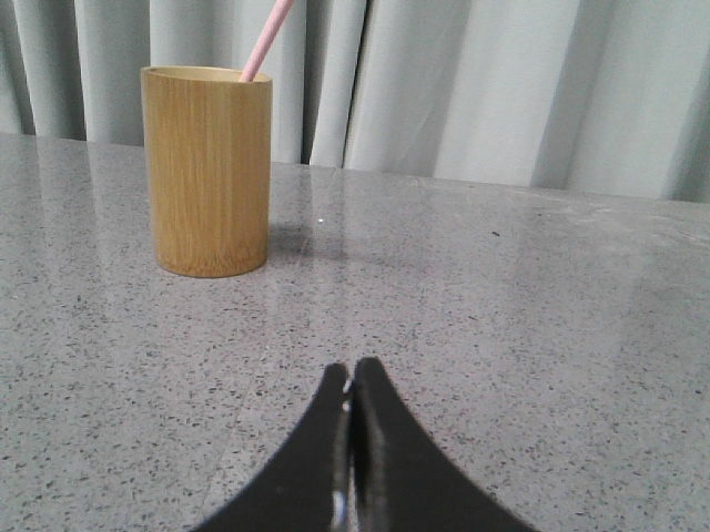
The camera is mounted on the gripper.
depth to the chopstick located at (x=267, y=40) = 31.6 cm
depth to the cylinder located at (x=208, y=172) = 33.4 cm
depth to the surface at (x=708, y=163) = 68.0 cm
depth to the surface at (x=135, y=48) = 68.1 cm
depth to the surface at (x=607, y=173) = 69.1 cm
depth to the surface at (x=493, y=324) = 34.4 cm
